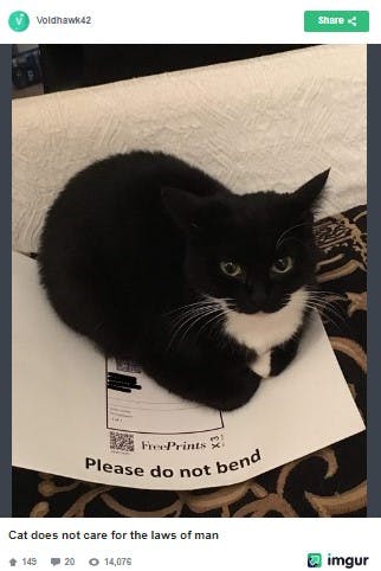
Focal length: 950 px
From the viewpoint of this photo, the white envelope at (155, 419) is 0.800m away.
